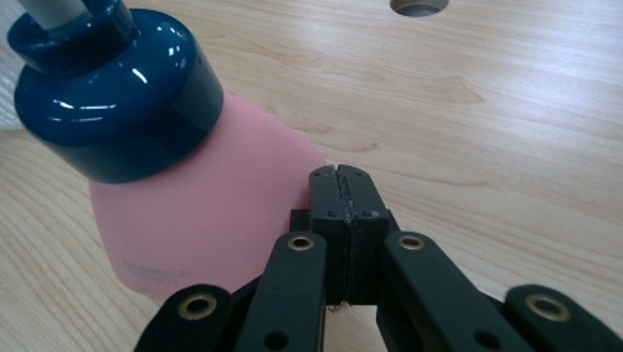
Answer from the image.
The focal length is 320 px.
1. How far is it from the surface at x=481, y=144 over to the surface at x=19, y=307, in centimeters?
27.9 cm
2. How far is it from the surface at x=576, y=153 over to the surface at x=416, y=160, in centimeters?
8.5 cm
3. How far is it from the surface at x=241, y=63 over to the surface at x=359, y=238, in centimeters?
23.2 cm
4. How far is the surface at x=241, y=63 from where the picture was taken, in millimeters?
270 mm
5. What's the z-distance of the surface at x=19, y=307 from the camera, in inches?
7.0 in
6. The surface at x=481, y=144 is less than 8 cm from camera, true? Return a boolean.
false
